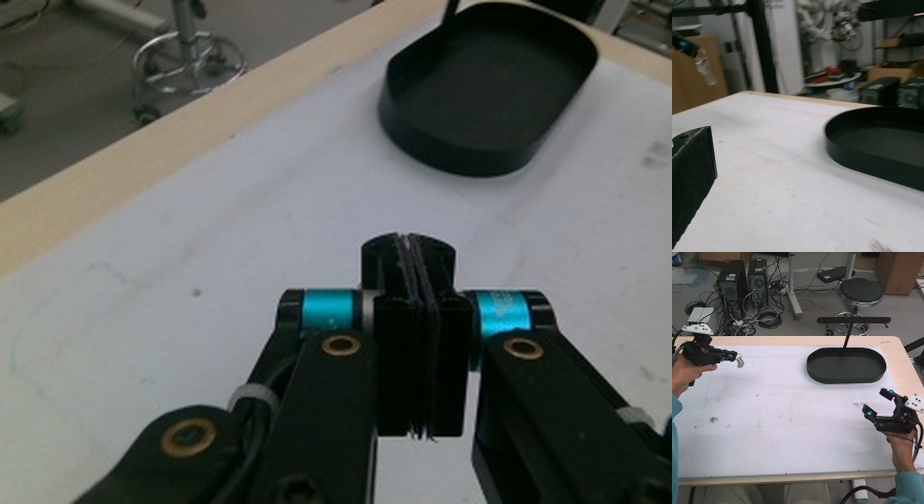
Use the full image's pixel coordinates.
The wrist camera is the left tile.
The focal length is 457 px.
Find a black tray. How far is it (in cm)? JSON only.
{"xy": [488, 93], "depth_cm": 45.4}
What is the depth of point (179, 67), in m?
1.369
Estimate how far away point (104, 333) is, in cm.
25.5
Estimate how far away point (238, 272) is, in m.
0.291
